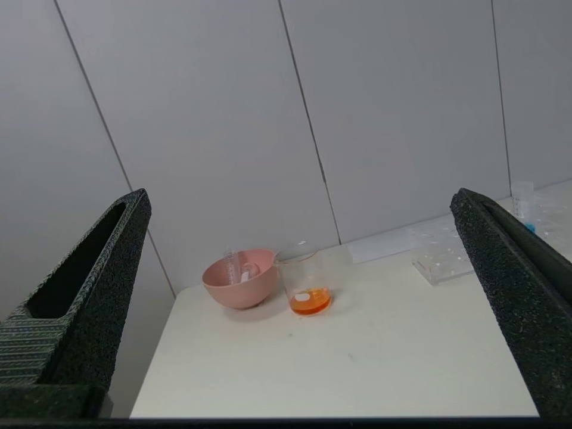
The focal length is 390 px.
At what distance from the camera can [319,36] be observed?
739 millimetres

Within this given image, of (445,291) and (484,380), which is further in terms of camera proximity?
(445,291)

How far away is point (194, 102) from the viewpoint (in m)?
0.759

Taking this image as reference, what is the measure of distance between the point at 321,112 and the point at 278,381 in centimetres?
51.5

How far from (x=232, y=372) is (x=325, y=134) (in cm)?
49.1

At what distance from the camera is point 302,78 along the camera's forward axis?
761 millimetres

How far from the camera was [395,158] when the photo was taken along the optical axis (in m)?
0.828

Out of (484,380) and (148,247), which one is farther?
(148,247)

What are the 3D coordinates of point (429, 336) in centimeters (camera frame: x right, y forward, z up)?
(19.4, 52.7, -16.5)

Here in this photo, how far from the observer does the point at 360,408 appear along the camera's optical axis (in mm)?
451

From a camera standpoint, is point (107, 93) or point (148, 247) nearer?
point (107, 93)

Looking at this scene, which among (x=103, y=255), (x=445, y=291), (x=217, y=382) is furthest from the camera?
(x=445, y=291)

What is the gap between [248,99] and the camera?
765mm

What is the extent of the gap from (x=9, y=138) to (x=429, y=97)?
859 millimetres

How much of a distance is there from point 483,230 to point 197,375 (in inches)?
22.13

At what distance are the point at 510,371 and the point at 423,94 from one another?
1.794 feet

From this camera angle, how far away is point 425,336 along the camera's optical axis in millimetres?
528

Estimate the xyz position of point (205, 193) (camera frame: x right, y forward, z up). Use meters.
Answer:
(-0.172, 0.822, 0.044)

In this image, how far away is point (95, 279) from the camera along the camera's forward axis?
82mm

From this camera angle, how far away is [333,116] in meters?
0.790

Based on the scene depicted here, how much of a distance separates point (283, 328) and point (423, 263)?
0.892 feet

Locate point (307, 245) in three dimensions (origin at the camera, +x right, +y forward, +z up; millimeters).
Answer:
(48, 874, -69)

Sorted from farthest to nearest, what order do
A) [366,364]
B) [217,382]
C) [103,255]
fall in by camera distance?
[217,382]
[366,364]
[103,255]
